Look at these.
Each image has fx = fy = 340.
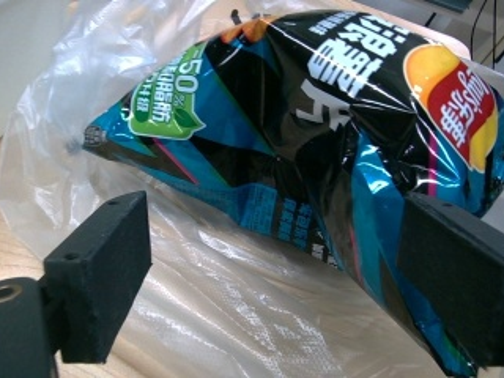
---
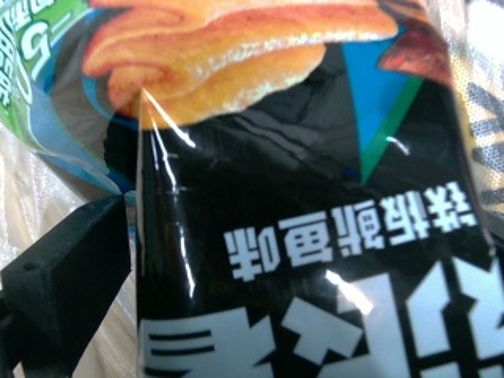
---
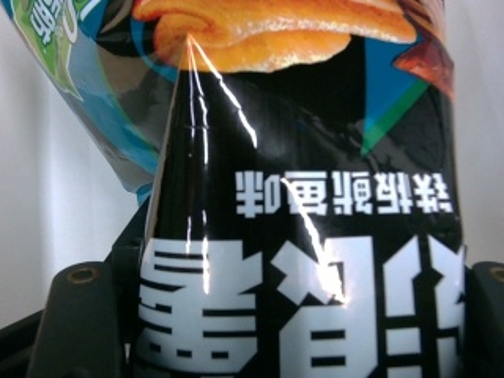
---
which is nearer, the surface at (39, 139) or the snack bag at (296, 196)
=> Pretty sure it's the snack bag at (296, 196).
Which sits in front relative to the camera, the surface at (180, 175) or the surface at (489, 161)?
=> The surface at (180, 175), it seems.
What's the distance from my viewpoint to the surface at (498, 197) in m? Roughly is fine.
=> I'd say 0.14 m.
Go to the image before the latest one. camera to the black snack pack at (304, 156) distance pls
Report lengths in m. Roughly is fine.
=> Somewhere near 0.04 m.
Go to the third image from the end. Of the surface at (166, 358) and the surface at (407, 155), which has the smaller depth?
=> The surface at (407, 155) is nearer.
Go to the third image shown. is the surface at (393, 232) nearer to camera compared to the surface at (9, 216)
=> Yes.
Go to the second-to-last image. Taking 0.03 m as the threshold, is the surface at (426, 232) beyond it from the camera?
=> Yes.
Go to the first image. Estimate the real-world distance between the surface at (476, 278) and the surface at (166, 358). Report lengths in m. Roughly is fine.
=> Approximately 0.13 m.
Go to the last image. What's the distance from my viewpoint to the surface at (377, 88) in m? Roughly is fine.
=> 0.06 m or so.
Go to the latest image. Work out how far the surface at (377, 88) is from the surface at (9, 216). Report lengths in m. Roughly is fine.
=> Straight line: 0.14 m.
